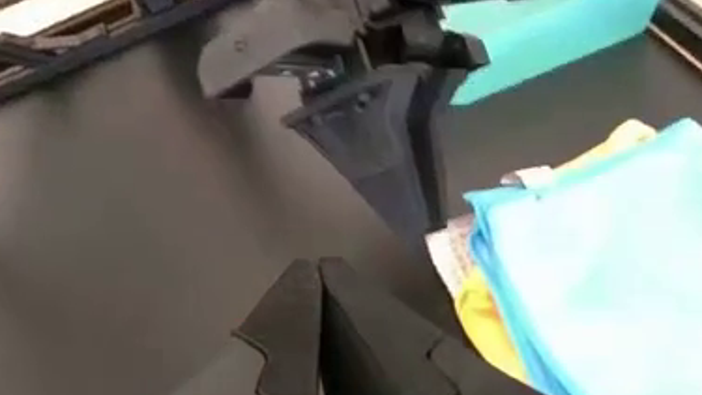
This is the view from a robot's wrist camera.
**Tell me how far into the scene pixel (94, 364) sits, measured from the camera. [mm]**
405

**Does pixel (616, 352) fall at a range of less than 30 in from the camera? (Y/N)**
Y.

